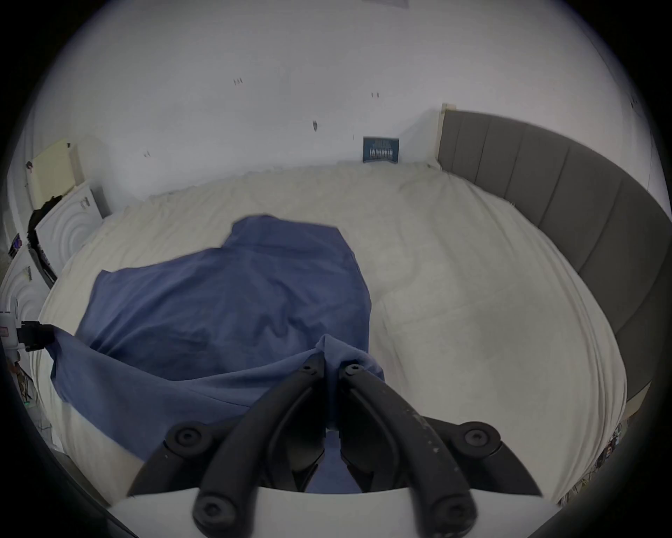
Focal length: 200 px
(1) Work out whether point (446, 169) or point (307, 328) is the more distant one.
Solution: point (446, 169)
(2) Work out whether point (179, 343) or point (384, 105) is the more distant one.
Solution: point (384, 105)
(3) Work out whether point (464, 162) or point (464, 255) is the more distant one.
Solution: point (464, 162)
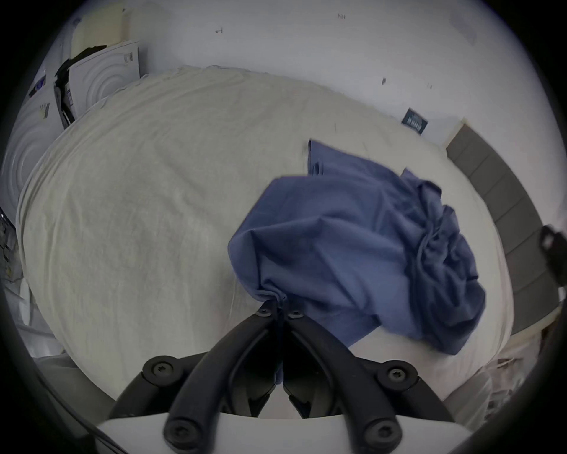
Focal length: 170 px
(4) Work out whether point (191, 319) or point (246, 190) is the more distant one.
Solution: point (246, 190)
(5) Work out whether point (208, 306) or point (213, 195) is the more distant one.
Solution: point (213, 195)
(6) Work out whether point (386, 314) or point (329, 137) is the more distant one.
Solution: point (329, 137)
